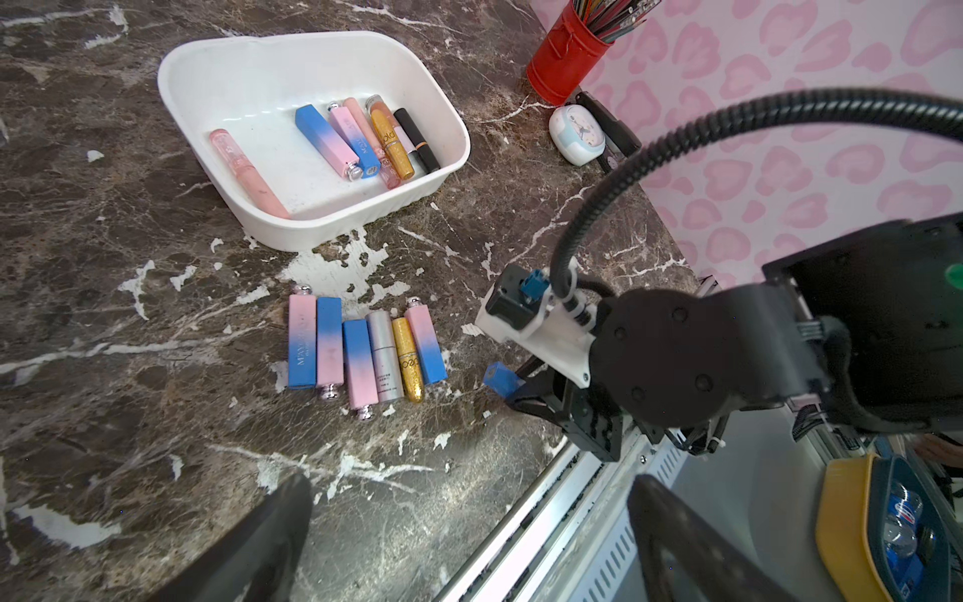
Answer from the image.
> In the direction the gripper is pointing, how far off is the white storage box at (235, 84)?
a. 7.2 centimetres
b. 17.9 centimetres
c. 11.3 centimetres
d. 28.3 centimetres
d. 28.3 centimetres
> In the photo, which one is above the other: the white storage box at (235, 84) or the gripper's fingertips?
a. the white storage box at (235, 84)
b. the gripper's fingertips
a. the white storage box at (235, 84)
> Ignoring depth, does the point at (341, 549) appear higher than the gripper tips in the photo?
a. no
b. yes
a. no
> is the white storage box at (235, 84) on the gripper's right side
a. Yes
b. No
b. No
